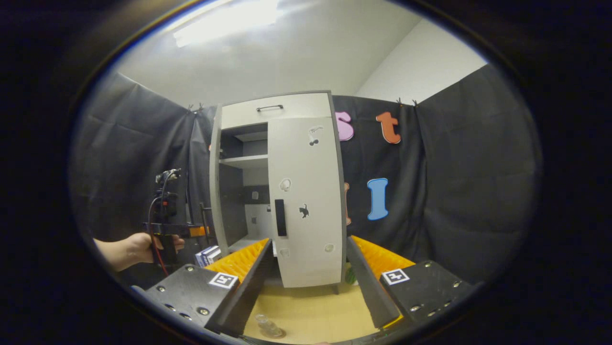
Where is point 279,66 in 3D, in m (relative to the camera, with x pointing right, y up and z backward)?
(-0.371, 1.739, -1.609)

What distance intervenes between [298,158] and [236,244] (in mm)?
537

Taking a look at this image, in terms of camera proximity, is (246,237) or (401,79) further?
(401,79)

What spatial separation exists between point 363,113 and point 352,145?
31.3 cm

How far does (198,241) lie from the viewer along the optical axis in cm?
79.5

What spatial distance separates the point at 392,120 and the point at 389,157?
0.343m

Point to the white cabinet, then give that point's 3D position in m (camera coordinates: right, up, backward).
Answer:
(306, 201), at (0.000, -0.100, -0.534)

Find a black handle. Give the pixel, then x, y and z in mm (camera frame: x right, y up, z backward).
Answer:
(279, 218), at (-92, -168, -507)

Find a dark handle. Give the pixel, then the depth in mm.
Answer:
[268,108], 587 mm

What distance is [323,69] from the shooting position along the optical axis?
1.729m

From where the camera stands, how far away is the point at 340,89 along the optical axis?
2.204 m

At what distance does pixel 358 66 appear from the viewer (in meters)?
1.619

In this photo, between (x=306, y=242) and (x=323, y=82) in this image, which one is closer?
(x=306, y=242)

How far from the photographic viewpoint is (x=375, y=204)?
36.32 inches

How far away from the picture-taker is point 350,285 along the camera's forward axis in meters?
0.638

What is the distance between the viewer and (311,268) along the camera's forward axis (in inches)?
19.80

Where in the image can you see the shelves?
[244, 161]

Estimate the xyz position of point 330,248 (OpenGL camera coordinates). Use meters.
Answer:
(0.093, -0.313, -0.521)

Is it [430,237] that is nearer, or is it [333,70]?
[430,237]

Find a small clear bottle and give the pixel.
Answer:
(267,327)

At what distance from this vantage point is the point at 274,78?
6.100 ft

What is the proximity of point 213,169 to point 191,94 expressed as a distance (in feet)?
8.211
